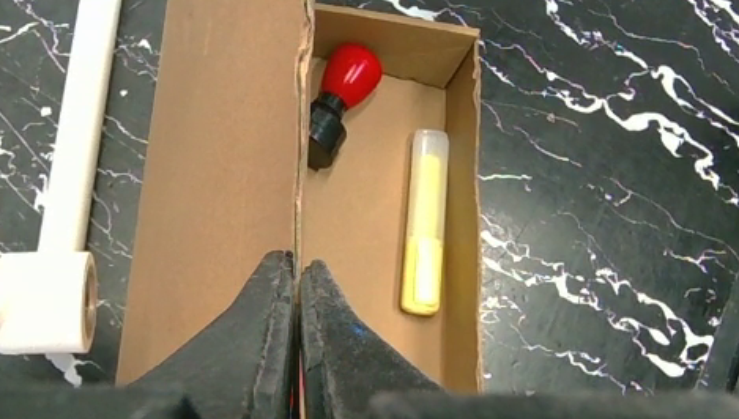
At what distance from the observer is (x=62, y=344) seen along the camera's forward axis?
9.34 inches

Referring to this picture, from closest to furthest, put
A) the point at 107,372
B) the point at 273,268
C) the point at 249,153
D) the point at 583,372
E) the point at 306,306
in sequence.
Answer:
the point at 306,306
the point at 273,268
the point at 249,153
the point at 107,372
the point at 583,372

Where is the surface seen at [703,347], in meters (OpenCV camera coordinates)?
(0.218, 0.090, 0.472)

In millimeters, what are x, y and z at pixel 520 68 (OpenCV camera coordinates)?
(106, -100, 492)

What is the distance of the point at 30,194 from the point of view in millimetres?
392

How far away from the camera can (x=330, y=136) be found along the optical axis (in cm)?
41.4

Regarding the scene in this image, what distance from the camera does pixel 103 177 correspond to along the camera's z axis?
0.405 m

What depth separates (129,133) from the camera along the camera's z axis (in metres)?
0.416

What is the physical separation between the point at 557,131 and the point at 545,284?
4.26 inches

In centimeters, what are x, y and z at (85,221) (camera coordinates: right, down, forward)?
(-16.5, 0.7, 38.1)

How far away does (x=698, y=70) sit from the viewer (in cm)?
52.7

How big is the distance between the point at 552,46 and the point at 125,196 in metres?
0.317

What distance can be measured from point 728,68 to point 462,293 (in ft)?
0.963

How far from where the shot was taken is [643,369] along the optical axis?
457 mm

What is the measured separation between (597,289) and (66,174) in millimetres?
342

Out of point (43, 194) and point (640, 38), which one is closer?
point (43, 194)

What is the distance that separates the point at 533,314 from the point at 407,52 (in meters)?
0.186

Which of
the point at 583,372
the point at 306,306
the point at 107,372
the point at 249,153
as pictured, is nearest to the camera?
the point at 306,306

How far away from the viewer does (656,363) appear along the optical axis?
0.461m

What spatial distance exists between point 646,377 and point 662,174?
0.463 feet

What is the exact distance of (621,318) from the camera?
46.2cm

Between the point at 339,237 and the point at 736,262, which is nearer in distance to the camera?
the point at 339,237
